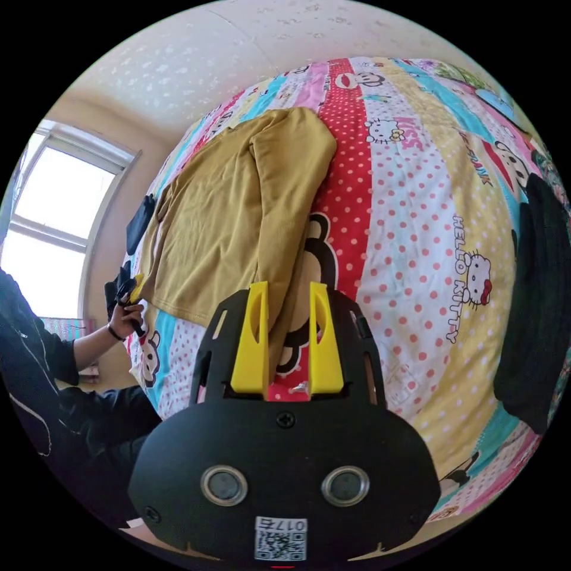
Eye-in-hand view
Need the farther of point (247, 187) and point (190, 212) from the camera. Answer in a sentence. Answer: As for point (247, 187) and point (190, 212), the farther away is point (190, 212).
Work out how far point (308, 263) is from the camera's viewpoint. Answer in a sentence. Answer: In camera coordinates, point (308, 263) has a depth of 18.6 centimeters.
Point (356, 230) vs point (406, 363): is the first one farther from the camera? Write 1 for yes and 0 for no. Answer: 1
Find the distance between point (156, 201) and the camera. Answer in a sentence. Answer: The range from the camera to point (156, 201) is 61.9 centimeters.
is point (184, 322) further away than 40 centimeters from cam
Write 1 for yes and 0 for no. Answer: 0
